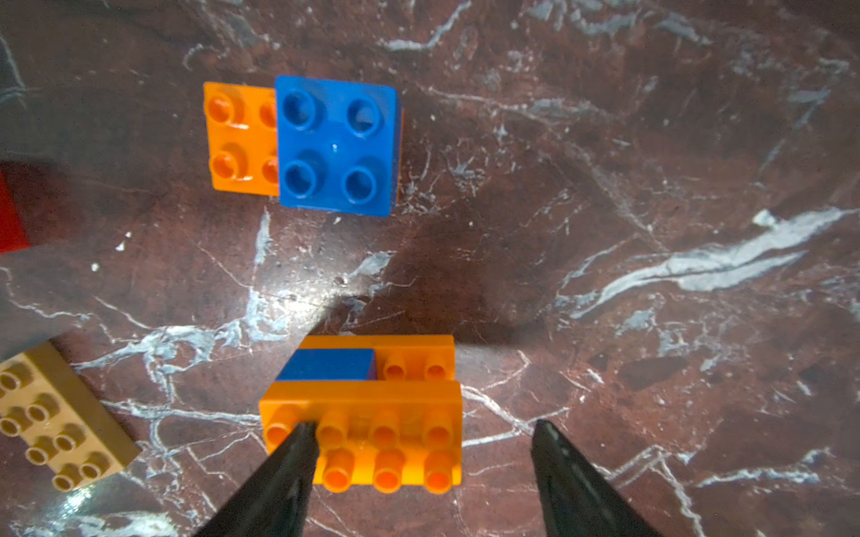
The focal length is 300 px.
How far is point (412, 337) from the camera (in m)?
0.123
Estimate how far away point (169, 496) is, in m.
0.158
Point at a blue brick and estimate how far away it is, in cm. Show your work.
Location: (338, 120)
Edge pixels: (277, 140), (399, 152)
Size in the image = √((399 − 277)² + (152 − 140)²) = 123 px
True size ≈ 3.4 cm
Depth = focal length × true size / size in the image = 300 × 3.4 / 123 = 8.3 cm
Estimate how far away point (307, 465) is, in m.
0.086
